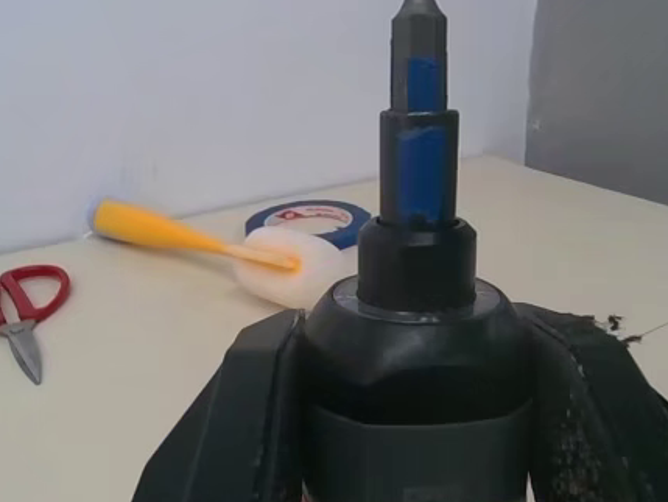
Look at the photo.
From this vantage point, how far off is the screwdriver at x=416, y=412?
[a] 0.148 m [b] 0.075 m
[b]
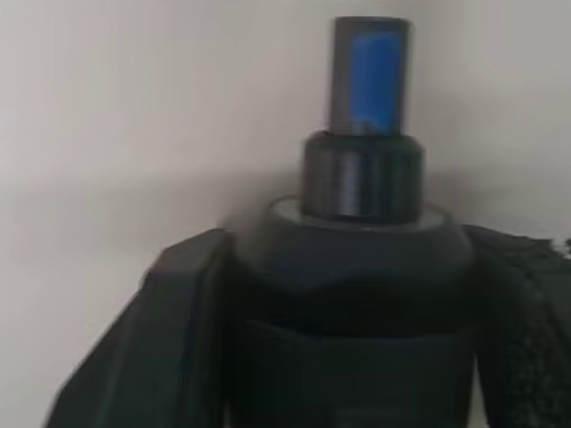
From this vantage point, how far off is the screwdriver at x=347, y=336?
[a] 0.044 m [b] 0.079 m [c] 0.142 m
[b]
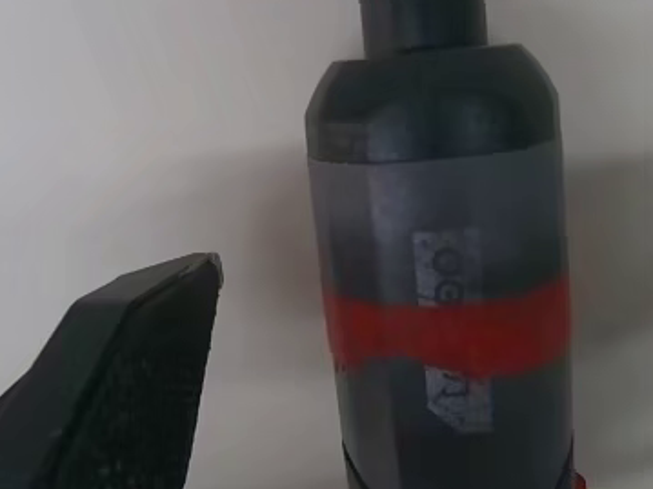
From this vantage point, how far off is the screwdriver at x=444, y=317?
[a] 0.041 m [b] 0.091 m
[b]
